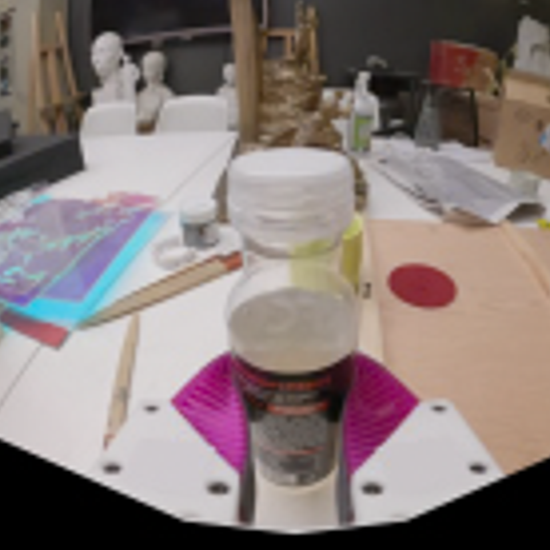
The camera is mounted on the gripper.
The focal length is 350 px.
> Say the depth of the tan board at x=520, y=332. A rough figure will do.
roughly 33 centimeters
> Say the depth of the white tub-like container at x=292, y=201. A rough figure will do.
roughly 8 centimeters
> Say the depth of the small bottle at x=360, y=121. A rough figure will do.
roughly 80 centimeters
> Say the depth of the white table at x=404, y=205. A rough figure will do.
roughly 63 centimeters
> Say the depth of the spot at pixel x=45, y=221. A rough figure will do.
roughly 51 centimeters
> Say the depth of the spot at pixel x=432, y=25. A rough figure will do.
roughly 187 centimeters
